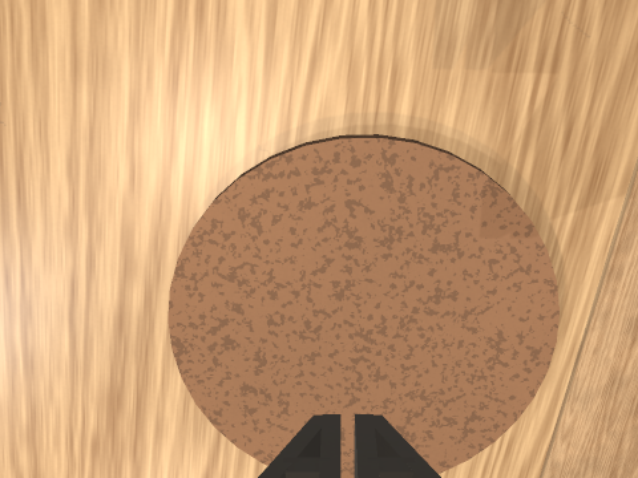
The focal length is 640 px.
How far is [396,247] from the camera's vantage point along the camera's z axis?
14.7 centimetres

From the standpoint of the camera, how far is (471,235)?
0.476 feet

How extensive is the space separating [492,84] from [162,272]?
0.09 metres

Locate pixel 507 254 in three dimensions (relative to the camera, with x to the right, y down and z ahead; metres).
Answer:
(0.044, 0.004, 0.146)

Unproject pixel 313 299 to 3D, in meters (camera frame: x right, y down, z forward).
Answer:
(-0.001, 0.014, 0.152)

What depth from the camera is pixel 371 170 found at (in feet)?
0.46

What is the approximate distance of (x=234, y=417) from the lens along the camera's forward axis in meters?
0.17

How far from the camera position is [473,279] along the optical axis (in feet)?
0.49

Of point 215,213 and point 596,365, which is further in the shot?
point 596,365

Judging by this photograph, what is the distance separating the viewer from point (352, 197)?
0.14m

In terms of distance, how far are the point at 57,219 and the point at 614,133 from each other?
0.13m

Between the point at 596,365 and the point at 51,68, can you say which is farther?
the point at 596,365

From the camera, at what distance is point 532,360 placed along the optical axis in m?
0.16

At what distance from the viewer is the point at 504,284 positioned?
14.9 centimetres

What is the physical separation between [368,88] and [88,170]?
0.07 metres
